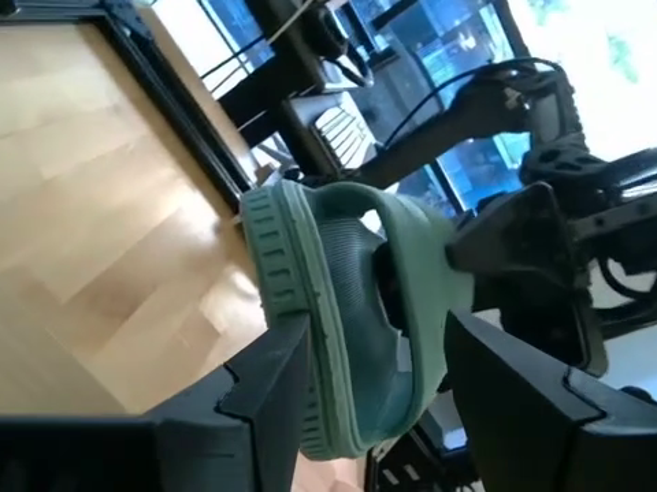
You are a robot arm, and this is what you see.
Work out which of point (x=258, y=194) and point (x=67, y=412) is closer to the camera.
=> point (x=258, y=194)
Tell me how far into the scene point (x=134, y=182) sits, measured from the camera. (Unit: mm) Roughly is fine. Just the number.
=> 502
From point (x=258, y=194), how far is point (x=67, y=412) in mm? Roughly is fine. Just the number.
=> 137
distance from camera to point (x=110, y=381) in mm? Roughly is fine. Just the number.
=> 372
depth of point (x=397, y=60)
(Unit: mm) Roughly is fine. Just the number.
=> 3056
